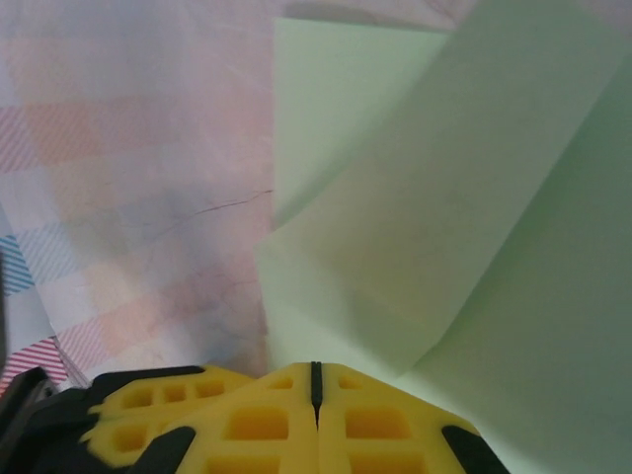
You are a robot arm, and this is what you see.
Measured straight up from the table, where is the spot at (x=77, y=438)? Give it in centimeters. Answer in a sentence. Its height is 6.1 centimetres.
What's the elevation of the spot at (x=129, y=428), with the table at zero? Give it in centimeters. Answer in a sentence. It's 4.9 centimetres up.
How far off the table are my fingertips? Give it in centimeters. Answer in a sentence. I'd estimate 1.8 centimetres.
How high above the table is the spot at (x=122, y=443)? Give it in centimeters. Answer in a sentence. It's 5.2 centimetres up.
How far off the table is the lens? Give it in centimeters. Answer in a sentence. It's 6.9 centimetres up.
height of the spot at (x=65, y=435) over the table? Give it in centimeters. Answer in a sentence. It's 6.3 centimetres up.
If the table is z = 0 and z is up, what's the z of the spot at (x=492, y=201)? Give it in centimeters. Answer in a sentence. It's 0.0 centimetres up.
